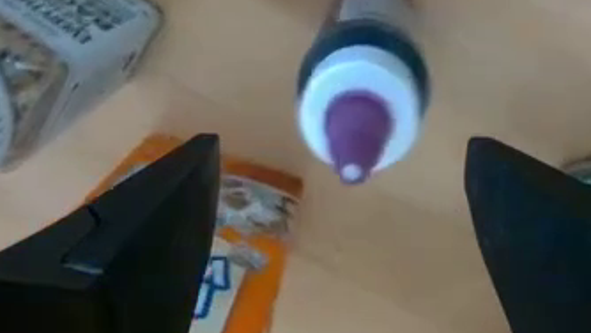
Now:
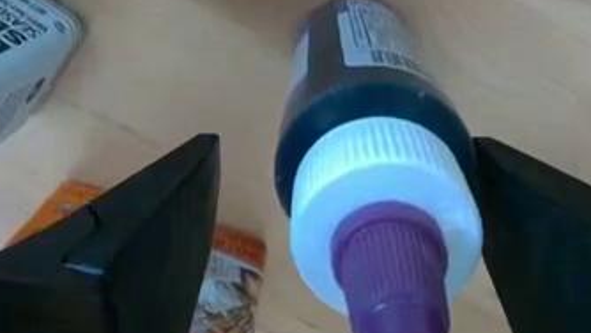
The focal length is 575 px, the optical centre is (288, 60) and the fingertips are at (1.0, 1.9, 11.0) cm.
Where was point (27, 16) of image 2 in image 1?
[123, 7]
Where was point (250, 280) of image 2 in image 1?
[289, 204]
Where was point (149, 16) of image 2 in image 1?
[211, 6]
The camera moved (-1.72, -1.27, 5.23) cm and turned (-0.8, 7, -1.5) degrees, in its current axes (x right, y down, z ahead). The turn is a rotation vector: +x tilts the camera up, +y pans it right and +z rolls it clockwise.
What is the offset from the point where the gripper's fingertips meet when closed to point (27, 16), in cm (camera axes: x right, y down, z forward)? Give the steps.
Match in image 1: (123, 7)
Lens distortion: small
Corrected for the turn = (123, 7) rotated by (0.8, -7, 1.5) degrees = (45, -9)
Shift in y = -9 - 16 = -25 px
Pixels from centre = -9 - 60 = -69 px
Depth = (focal length * move down - pixels from centre * move ahead) / shift = (575 * (-1.27) - (-69) * 5.23) / (-25) = (-730.25 - (-360.87)) / (-25) = -369.38 / (-25) = 14.8 cm
Right of the camera = (x - centre x) * depth / focal length = (27 - 288) * 14.8 / 575 = -6.7 cm
Down from the camera = (y - centre y) * depth / focal length = (16 - 60) * 14.8 / 575 = -1.1 cm
From the fingertips = (right, down, depth) - fingertips = (-6.7, -1.1, 14.8) - (1.0, 1.9, 11.0) = (-7.7, -3.0, 3.8) cm
Between the fingers? no
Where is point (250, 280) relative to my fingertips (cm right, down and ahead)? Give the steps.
Match in image 1: (289, 204)
Lens distortion: small
Corrected for the turn = (289, 204) rotated by (0.8, -7, 1.5) degrees = (215, 196)
Shift in y = 196 - 280 = -84 px
Pixels from centre = 196 - 60 = 136 px
Depth = (focal length * move down - pixels from centre * move ahead) / shift = (575 * (-1.27) - 136 * 5.23) / (-84) = (-730.25 - 711.28) / (-84) = -1441.53 / (-84) = 17.2 cm
Right of the camera = (x - centre x) * depth / focal length = (250 - 288) * 17.2 / 575 = -1.1 cm
Down from the camera = (y - centre y) * depth / focal length = (280 - 60) * 17.2 / 575 = 6.6 cm
From the fingertips = (right, down, depth) - fingertips = (-1.1, 6.6, 17.2) - (1.0, 1.9, 11.0) = (-2.1, 4.7, 6.2) cm
Between the fingers? no
